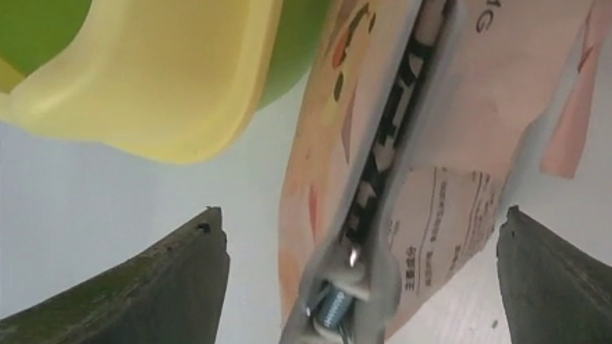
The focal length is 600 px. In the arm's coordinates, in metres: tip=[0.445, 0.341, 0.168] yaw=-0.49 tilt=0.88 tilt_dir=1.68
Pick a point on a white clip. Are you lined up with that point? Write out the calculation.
White clip: pixel (387, 165)
Spot straight below the gripper: (362, 218)
Gap right in the picture ≈ 0.012 m
Gap up in the picture ≈ 0.016 m
Picture right, in the arm's axes = (cos(yaw), sin(yaw)) = (cos(-0.49), sin(-0.49)) = (0.882, -0.471)
Picture up, in the arm's axes = (-sin(yaw), cos(yaw)) = (0.471, 0.882)
Move = gap right · picture right + gap up · picture up = 0.012 · (0.882, -0.471) + 0.016 · (0.471, 0.882) = (0.018, 0.008) m
New position = tip + move = (0.445, 0.341) + (0.018, 0.008) = (0.463, 0.349) m
Length of the move = √(0.018² + 0.008²) = 0.01970 m
Lined up (within 0.02 m)? 0.01970 < 0.02, so yes
